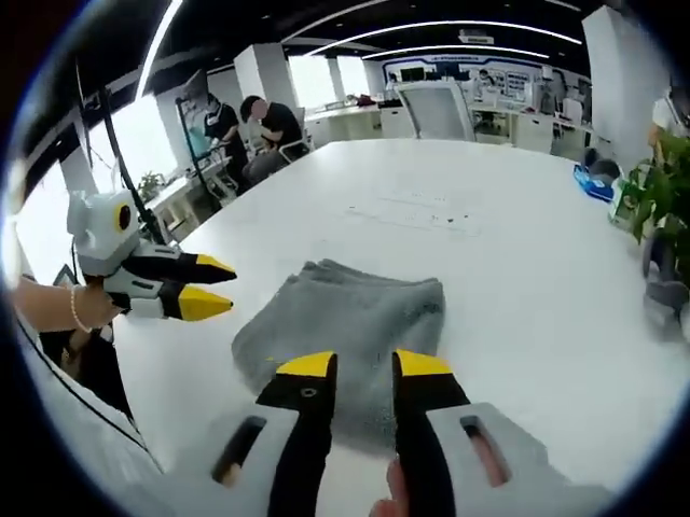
Which has the larger depth value, the surface at x=459, y=219 or the surface at x=414, y=101?
a. the surface at x=414, y=101 b. the surface at x=459, y=219
a.
Need depth of the surface at x=334, y=121 from the camera.
a. 224 inches b. 113 inches
b.
What is the distance between the surface at x=459, y=219 and the surface at x=381, y=298, measured point to point?
a. 16 inches b. 9 inches
b.
If you stretched a string from the surface at x=486, y=102 straight to the surface at x=312, y=404, how long would it be?
a. 230 inches b. 405 inches c. 131 inches
c.
Is the surface at x=381, y=298 set back farther from the camera than the surface at x=312, y=404?
a. No b. Yes
b.
What distance is the surface at x=486, y=102 from the camera at?
a. 38 inches b. 84 inches
b.
Estimate how far from the lens the surface at x=439, y=376 is.
a. 2 inches b. 5 inches c. 1 inch d. 3 inches
d.
